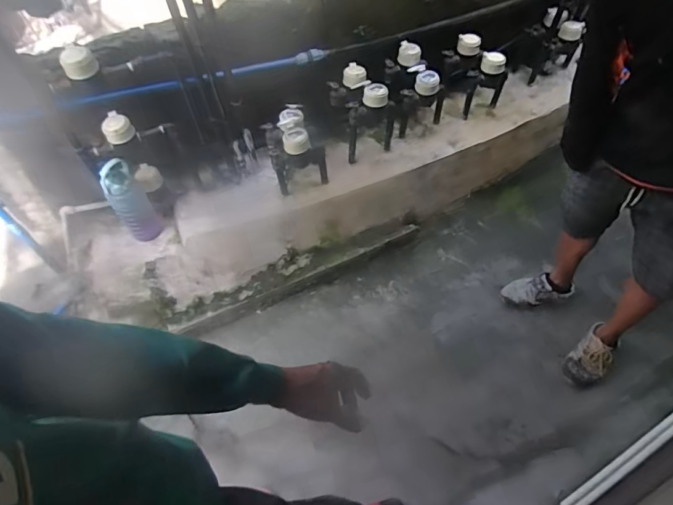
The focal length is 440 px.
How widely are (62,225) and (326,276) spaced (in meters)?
1.046

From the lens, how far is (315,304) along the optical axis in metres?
1.763

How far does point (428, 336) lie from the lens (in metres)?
1.663

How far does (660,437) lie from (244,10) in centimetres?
183.2

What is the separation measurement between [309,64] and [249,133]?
13.33 inches

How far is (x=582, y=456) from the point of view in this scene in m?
1.271

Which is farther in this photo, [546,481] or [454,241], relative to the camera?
[454,241]

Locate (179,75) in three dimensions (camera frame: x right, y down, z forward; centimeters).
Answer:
(-53.6, -60.6, 150.6)

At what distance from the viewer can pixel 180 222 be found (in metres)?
1.631

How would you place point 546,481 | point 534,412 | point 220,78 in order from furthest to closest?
point 220,78 → point 534,412 → point 546,481

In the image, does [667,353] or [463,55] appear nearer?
[667,353]

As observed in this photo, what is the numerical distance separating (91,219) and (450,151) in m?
1.448

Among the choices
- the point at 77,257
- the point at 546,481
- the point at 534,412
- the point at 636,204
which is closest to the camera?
the point at 636,204

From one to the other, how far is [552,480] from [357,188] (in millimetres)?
1151

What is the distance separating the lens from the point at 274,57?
157.6cm

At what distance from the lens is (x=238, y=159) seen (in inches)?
65.25

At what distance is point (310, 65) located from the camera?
1.645 meters

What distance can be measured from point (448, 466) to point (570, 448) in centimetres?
36.0

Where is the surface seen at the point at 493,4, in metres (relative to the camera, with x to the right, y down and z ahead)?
(0.643, -1.020, 1.807)

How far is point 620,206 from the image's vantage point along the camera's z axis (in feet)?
3.752

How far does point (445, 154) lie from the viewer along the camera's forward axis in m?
1.768

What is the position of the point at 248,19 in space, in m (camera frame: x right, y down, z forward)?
(-0.303, -0.798, 1.508)

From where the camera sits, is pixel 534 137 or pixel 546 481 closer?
pixel 546 481
